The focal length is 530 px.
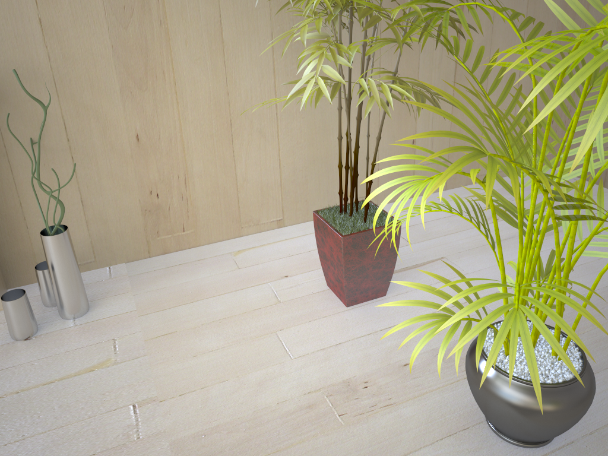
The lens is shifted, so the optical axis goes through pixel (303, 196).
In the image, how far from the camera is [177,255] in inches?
77.6

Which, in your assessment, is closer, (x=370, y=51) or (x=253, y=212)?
(x=370, y=51)

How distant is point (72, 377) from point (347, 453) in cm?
75

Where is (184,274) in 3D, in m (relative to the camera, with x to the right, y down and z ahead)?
(-0.42, 0.27, 1.84)

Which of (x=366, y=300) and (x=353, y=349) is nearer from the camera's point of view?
(x=353, y=349)

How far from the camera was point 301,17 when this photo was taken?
1.88 m

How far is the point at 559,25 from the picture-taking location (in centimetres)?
237

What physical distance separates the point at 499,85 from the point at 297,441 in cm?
181

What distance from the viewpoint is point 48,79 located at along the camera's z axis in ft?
5.34

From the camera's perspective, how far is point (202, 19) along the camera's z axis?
1.75 m

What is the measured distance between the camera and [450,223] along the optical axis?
83.7 inches

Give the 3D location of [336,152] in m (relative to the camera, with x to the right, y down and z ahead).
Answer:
(0.13, -0.18, 2.13)

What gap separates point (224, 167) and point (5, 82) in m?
0.75

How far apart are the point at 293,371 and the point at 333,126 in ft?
3.39

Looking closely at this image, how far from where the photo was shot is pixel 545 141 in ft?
2.89

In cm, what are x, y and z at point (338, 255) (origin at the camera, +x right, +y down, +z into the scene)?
(10, 17, 154)

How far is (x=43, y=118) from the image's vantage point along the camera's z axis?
4.92 ft

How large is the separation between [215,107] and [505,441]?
53.0 inches

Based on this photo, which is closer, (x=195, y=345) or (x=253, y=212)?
(x=195, y=345)

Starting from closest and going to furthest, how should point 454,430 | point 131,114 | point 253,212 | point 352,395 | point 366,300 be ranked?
point 454,430, point 352,395, point 366,300, point 131,114, point 253,212

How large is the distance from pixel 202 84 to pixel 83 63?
1.25 ft

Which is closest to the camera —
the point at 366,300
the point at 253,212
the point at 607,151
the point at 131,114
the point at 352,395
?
the point at 607,151

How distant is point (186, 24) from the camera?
1731 millimetres
